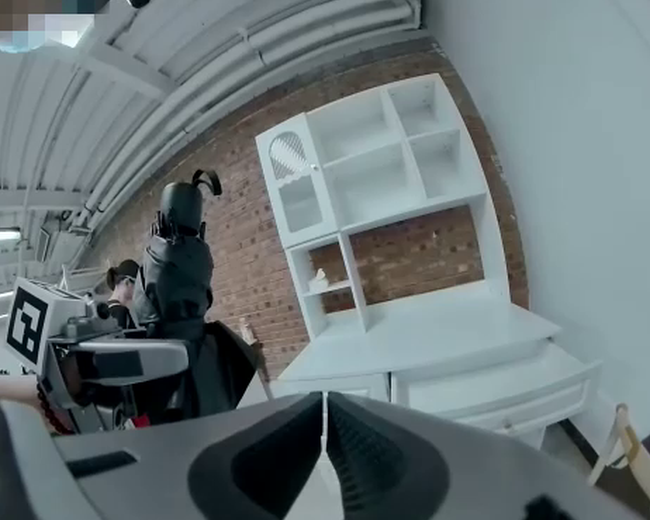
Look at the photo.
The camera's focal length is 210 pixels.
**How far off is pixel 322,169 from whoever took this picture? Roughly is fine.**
I'd estimate 103 cm.

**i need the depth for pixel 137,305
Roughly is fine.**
Depth: 15 cm.

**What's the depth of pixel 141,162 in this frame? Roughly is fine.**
157 cm.

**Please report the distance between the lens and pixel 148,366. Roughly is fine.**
It's roughly 11 cm from the lens.

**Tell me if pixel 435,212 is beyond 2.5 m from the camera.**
No

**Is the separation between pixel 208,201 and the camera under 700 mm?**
No

